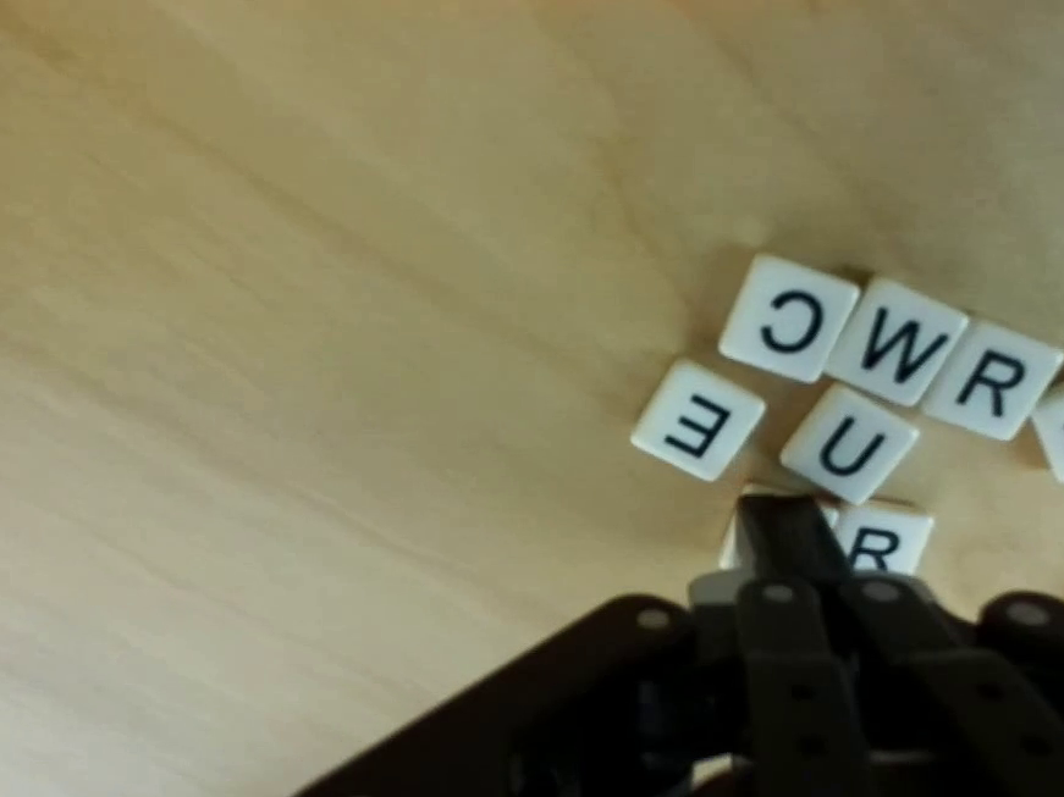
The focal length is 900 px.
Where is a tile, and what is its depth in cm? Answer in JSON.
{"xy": [797, 300], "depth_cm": 14.9}
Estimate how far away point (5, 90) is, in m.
0.14
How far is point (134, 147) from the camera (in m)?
0.14
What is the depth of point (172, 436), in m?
0.17
